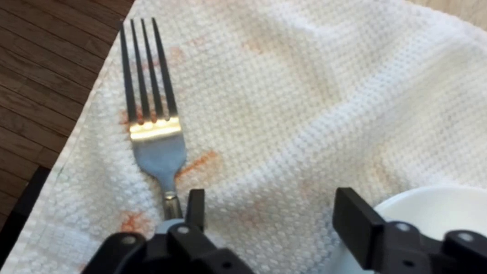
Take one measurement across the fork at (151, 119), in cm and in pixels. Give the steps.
Physical size ≈ 2.6 cm
Opposite edges: (129, 124), (177, 114)
Size in the image = √((177 − 129)² + (124 − 114)²) = 49 px
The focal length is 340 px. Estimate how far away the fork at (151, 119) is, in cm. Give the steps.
Depth = focal length × physical size ÷ size in the image = 340 × 2.6 ÷ 49 = 18.0 cm
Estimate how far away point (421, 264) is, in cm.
9.4
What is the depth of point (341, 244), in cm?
18.0
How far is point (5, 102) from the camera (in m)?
1.074
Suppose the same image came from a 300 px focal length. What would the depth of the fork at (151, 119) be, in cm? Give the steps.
Depth = focal length × physical size ÷ size in the image = 300 × 2.6 ÷ 49 = 15.9 cm
